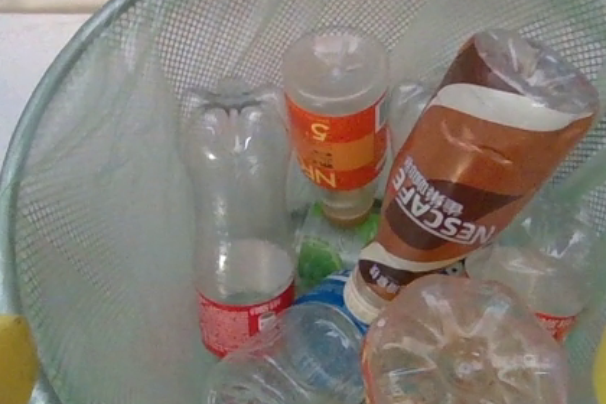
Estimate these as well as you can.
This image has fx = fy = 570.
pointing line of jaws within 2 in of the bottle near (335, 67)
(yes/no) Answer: yes
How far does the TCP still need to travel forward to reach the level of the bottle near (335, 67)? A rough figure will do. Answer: around 21 cm
